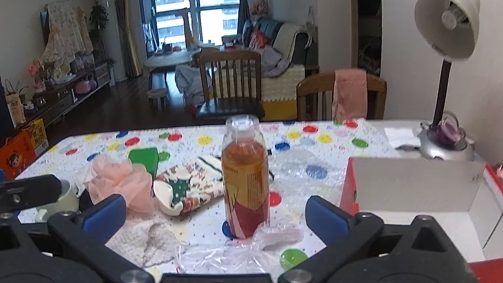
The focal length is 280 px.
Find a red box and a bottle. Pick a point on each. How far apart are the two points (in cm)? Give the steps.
Red box: pixel (408, 195), depth ≈ 36.9 cm
Bottle: pixel (246, 176), depth ≈ 35.2 cm
Difference in the image plane ≈ 28.3 cm
Depth difference = 36.9 - 35.2 = 1.7 cm
Total distance = sqrt(difference in the image plane^2 + depth difference^2) = sqrt(28.3^2 + 1.7^2) = 28.4 cm
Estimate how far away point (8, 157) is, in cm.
188.8
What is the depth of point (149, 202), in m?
0.44
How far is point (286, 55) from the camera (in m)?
2.07
